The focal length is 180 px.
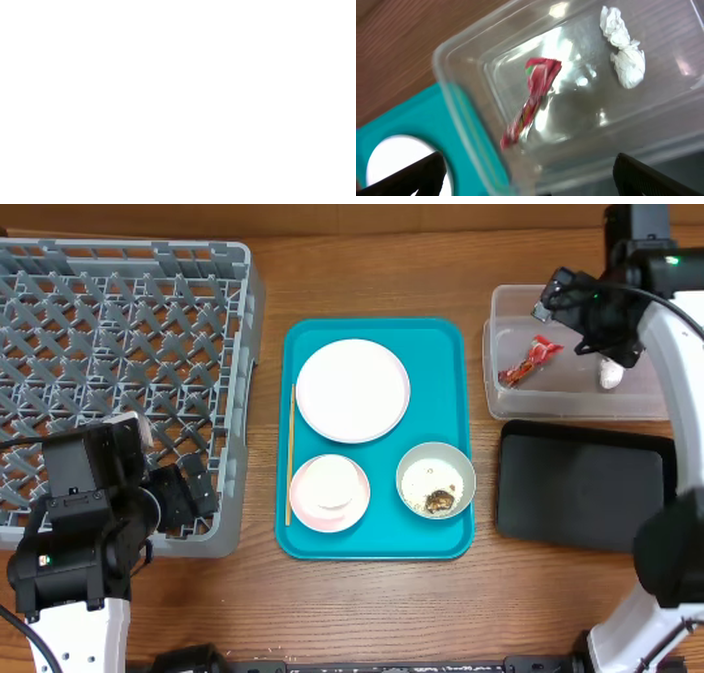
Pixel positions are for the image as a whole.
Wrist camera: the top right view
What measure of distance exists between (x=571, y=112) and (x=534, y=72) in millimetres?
82

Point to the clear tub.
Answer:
(460,103)

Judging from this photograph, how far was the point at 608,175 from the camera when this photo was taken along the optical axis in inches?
10.44

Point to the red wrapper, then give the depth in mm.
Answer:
[532,98], 237 mm

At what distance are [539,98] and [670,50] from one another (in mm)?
185

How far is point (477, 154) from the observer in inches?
7.76

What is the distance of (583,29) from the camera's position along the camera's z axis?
0.819 ft

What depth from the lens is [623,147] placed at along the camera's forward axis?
25.7 centimetres

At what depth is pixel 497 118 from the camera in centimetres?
29.7

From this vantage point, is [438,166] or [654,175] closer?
[654,175]

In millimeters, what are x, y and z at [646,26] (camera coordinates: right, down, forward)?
(157, -95, 234)

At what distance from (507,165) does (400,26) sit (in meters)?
0.317

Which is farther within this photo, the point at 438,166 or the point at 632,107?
the point at 632,107

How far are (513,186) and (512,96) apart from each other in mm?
154

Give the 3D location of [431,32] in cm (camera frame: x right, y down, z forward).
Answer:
(-17.1, -11.4, 30.8)

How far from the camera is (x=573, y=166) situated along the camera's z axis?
277mm

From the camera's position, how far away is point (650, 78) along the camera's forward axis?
0.239m

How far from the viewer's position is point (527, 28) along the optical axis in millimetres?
258

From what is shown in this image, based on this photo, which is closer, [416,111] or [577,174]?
[577,174]
